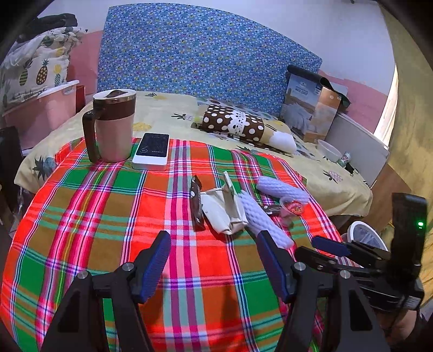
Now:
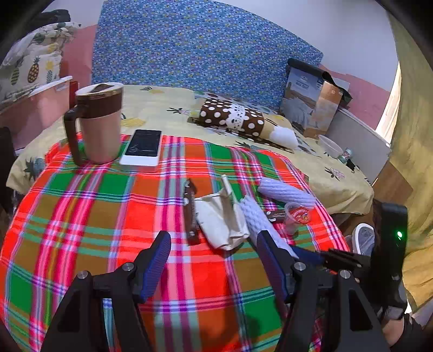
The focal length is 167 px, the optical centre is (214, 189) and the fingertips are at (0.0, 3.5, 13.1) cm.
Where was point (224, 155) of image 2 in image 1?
[226, 157]
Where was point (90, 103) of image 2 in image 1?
[107, 107]
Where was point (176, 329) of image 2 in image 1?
[182, 304]
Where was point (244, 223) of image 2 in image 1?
[244, 213]
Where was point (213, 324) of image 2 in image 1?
[216, 300]
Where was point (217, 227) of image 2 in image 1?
[219, 215]
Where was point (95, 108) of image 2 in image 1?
[111, 111]
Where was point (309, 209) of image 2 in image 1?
[303, 203]
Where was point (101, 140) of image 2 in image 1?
[116, 140]
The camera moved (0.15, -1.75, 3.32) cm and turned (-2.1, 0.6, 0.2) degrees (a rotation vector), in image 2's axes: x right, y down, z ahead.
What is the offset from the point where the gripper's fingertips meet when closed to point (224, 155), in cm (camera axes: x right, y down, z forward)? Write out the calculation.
In image 1: (226, 157)
Lens distortion: small
With the camera's turn undone = (226, 157) rotated by (2.1, -0.6, -0.2) degrees = (224, 151)
Disparity in y = 151 - 155 = -4 px, too small to triangulate
Depth: about 33.5 cm
Right of the camera: about 2.0 cm
Down from the camera: about -7.0 cm
From the fingertips = (right, down, depth) - fingertips = (2.0, -7.0, 33.5) - (0.0, 3.5, 13.1) = (2.0, -10.5, 20.4) cm
If I closed now, would that point be between the fingertips? no
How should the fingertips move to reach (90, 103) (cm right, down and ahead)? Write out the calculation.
In image 1: (107, 107)
Lens distortion: too large to triangulate
Depth: about 16.8 cm
Right of the camera: about -18.2 cm
Down from the camera: about -12.6 cm
From the fingertips = (right, down, depth) - fingertips = (-18.2, -12.6, 16.8) - (0.0, 3.5, 13.1) = (-18.2, -16.1, 3.7) cm
If I closed now, would that point be between the fingertips? no
